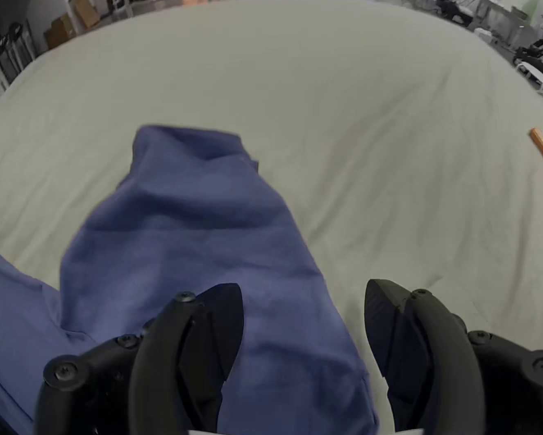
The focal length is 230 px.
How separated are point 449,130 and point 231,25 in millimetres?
422

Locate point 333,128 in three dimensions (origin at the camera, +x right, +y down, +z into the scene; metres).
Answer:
(0.056, -0.081, 0.197)

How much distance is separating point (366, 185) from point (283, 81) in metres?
0.161

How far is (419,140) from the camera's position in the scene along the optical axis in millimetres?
185

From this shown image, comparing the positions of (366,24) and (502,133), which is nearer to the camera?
(502,133)

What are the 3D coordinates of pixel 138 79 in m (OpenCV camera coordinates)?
(-0.205, -0.189, 0.269)

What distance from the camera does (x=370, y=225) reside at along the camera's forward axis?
0.154m

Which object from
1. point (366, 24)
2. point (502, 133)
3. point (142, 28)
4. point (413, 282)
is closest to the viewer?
point (413, 282)

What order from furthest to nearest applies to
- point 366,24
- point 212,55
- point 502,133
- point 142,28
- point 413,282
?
1. point 142,28
2. point 366,24
3. point 212,55
4. point 502,133
5. point 413,282

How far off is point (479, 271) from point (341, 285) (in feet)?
0.370

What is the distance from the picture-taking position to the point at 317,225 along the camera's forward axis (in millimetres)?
157

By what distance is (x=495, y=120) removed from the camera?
0.650 ft

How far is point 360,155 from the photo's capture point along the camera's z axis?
18.1 cm

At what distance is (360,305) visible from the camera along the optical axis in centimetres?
13.2

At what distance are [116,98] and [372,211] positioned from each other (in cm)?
34.5

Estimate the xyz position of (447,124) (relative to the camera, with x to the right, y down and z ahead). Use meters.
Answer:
(0.196, -0.100, 0.194)

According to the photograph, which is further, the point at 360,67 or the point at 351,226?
the point at 360,67

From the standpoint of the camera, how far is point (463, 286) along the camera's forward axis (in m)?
0.125

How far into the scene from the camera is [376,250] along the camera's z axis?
0.146 metres

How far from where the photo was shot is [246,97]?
0.225 meters

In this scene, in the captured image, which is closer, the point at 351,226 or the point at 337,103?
the point at 351,226

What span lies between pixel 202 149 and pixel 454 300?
24.4cm

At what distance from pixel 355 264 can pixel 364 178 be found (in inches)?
2.76
